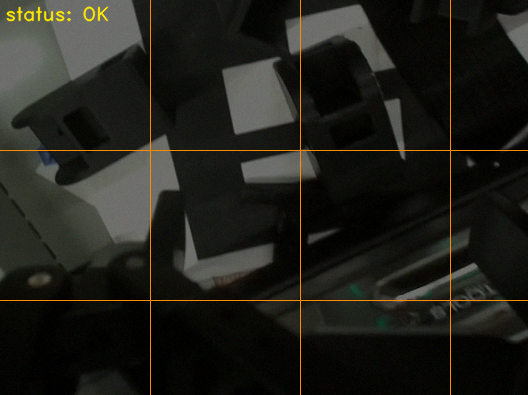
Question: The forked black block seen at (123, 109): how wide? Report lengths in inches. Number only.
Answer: 2.6

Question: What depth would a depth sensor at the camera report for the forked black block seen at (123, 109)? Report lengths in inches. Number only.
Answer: 10.9

